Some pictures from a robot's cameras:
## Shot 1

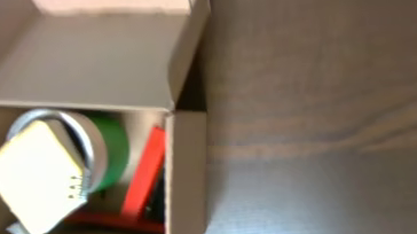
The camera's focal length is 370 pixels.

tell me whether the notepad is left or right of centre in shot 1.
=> left
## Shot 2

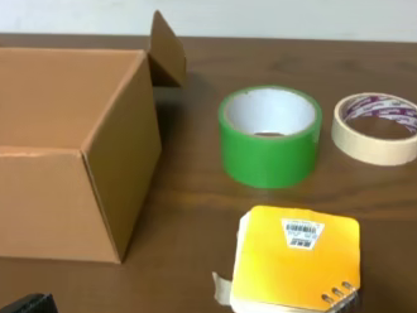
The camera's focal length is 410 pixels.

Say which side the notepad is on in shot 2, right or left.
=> right
